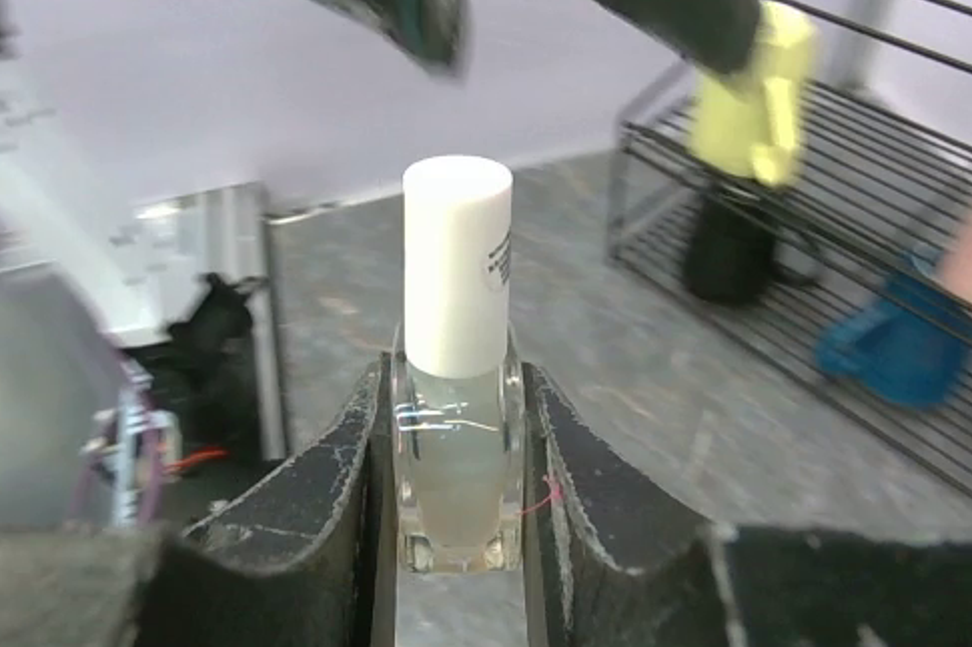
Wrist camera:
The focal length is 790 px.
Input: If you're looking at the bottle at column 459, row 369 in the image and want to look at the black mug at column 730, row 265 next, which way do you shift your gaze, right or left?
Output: right
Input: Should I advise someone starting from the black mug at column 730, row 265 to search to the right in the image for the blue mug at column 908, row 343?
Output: yes
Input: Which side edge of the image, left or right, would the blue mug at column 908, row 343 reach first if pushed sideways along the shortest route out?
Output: right
